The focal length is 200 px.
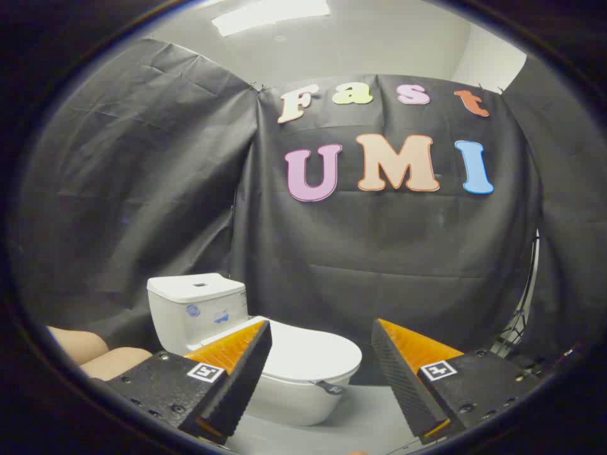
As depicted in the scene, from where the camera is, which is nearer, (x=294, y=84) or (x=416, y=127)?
(x=416, y=127)

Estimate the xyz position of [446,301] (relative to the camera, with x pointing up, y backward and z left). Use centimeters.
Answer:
(-33.3, -59.3, -54.5)

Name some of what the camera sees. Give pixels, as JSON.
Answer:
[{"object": "toilet", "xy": [272, 354]}]

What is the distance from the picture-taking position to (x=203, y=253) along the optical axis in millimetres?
844

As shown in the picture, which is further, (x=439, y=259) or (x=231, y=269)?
(x=231, y=269)

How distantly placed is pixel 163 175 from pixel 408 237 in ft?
3.49

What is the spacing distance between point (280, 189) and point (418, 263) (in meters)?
0.73

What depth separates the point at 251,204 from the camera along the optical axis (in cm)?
98.8

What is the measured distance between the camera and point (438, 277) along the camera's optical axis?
2.065ft

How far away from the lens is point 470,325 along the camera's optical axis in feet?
1.70

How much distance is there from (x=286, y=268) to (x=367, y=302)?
1.267ft

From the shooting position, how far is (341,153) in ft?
2.90

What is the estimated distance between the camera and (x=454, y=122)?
674mm

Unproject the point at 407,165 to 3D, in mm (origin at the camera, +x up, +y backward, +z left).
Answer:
(308, -750, -434)

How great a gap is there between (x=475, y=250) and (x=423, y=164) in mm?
470

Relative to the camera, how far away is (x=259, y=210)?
3.261ft

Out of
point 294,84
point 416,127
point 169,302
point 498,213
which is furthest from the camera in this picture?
point 294,84

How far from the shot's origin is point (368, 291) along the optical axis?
2.392 ft
